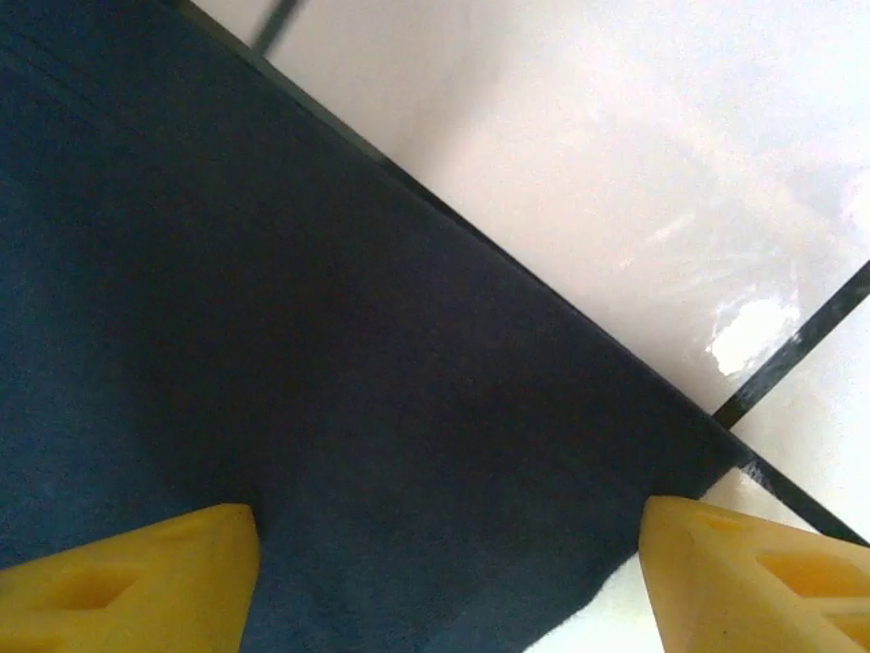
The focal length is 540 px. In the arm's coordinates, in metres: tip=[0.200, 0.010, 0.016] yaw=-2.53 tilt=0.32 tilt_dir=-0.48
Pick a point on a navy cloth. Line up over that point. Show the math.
Navy cloth: at (246, 319)
Where the gripper would land: (450, 516)
Error right in the image ≈ -0.035 m
Error up in the image ≈ 0.037 m
Image right, in the arm's axes = (cos(yaw), sin(yaw)) = (cos(-2.53), sin(-2.53)) = (-0.819, -0.574)
Image up, in the arm's axes = (-sin(yaw), cos(yaw)) = (0.574, -0.819)
Move = error right × image right + error up × image up = -0.035 × (-0.819, -0.574) + 0.037 × (0.574, -0.819) = (0.050, -0.010) m
Target = tip + move = (0.200, 0.010) + (0.050, -0.010) = (0.250, 0.000) m
Distance to move = √(0.050² + (-0.010)²) = 0.051 m
Lined up to begin with (within 0.02 m)? 0.051 ≥ 0.02, so no
